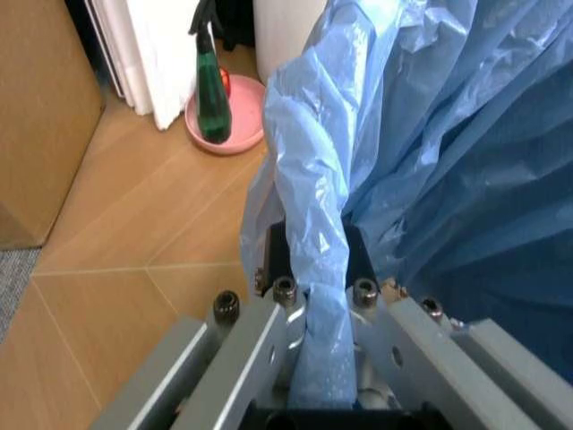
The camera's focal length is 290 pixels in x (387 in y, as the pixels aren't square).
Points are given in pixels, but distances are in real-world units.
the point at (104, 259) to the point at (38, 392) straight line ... 172 millimetres
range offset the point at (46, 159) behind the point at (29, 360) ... 89 millimetres
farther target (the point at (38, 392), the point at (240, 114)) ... the point at (240, 114)
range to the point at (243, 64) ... 827 millimetres
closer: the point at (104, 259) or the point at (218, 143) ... the point at (104, 259)
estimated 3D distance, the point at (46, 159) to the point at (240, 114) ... 391 millimetres
